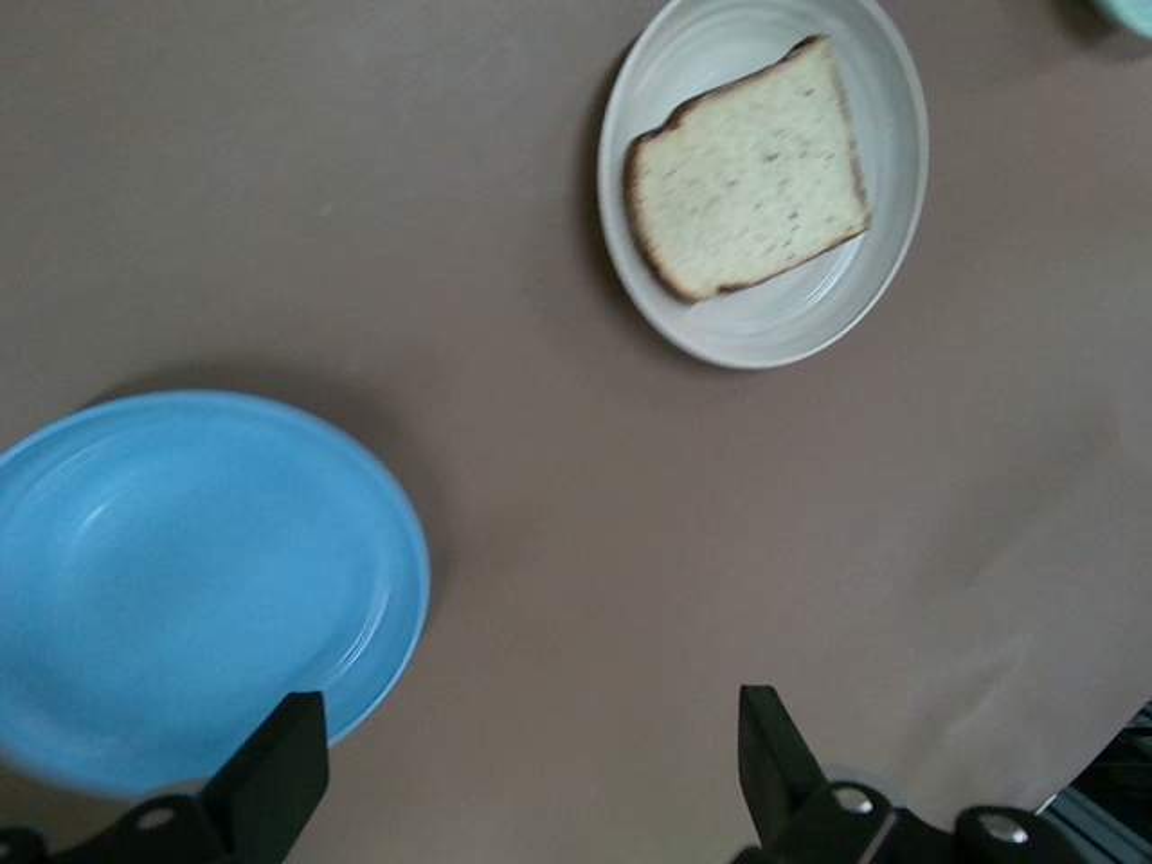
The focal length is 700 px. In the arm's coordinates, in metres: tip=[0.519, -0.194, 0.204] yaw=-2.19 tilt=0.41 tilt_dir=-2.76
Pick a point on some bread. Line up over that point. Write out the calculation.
Bread: at (746, 188)
Spot straight below the gripper: (415, 446)
Offset right in the image ≈ 0.178 m
Offset up in the image ≈ 0.124 m
Image right, in the arm's axes = (cos(yaw), sin(yaw)) = (cos(-2.19), sin(-2.19)) = (-0.580, -0.814)
Image up, in the arm's axes = (-sin(yaw), cos(yaw)) = (0.814, -0.580)
Move = offset right × image right + offset up × image up = 0.178 × (-0.580, -0.814) + 0.124 × (0.814, -0.580) = (-0.002, -0.217) m
Target = tip + move = (0.519, -0.194) + (-0.002, -0.217) = (0.517, -0.411) m
Distance to move = √((-0.002)² + (-0.217)²) = 0.217 m
Lined up before the move (within 0.02 m)? 0.217 ≥ 0.02, so no
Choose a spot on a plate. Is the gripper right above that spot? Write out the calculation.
Plate: at (697, 45)
Spot straight below the gripper: (415, 446)
Offset right in the image ≈ 0.153 m
Offset up in the image ≈ 0.192 m
Image right, in the arm's axes = (cos(yaw), sin(yaw)) = (cos(-2.19), sin(-2.19)) = (-0.580, -0.814)
Image up, in the arm's axes = (-sin(yaw), cos(yaw)) = (0.814, -0.580)
Move = offset right × image right + offset up × image up = 0.153 × (-0.580, -0.814) + 0.192 × (0.814, -0.580) = (0.068, -0.236) m
Target = tip + move = (0.519, -0.194) + (0.068, -0.236) = (0.587, -0.430) m
Distance to move = √(0.068² + (-0.236)²) = 0.246 m
Lined up (within 0.02 m)? 0.246 ≥ 0.02, so no
